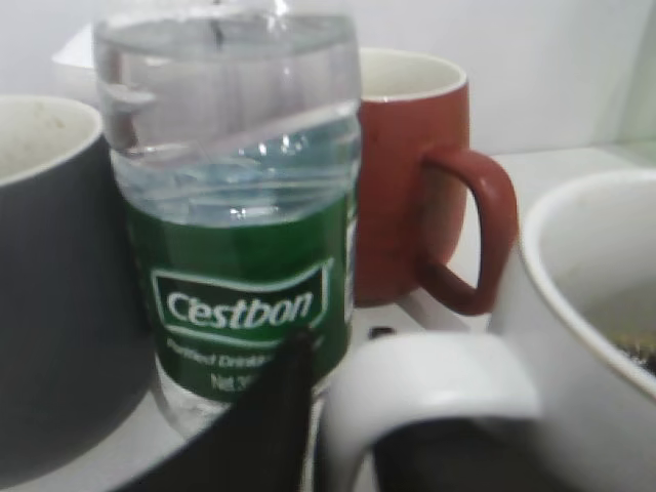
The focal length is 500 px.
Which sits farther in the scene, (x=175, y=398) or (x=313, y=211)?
(x=175, y=398)

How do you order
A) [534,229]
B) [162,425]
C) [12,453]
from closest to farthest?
1. [534,229]
2. [12,453]
3. [162,425]

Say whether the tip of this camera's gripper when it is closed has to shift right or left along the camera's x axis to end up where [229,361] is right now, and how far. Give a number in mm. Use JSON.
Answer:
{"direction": "left", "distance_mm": 27}

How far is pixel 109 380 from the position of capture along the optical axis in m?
0.141

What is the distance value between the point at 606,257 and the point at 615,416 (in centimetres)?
6.0

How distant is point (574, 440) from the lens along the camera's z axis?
0.069 meters

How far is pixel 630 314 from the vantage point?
0.121 m

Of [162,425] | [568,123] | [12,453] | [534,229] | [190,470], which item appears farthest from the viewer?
[568,123]

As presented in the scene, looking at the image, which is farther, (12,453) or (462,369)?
(12,453)

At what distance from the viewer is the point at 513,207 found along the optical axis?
154 mm

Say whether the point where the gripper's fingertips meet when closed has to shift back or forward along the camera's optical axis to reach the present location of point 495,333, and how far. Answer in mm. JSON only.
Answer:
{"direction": "back", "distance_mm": 30}

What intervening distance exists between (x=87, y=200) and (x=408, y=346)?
87 mm

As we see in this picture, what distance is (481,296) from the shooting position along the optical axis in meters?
0.164

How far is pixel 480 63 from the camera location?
0.305m

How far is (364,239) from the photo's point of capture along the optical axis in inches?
7.14

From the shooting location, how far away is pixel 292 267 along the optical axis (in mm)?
114

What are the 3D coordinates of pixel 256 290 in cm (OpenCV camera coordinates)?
(-1.6, 1.4, 11.4)

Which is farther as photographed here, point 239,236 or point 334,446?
point 239,236

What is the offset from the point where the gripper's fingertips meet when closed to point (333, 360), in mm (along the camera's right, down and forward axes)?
(-1, 0, 16)

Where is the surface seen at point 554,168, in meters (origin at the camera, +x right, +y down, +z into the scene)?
(0.140, -0.037, 0.315)

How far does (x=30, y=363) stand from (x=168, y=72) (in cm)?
7.8

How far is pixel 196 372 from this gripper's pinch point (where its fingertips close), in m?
0.037

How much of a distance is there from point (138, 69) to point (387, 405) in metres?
0.077

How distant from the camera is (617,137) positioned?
13.95 inches

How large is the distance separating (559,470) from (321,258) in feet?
0.209

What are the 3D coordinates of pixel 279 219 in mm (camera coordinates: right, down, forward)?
(-11, -2, 108)
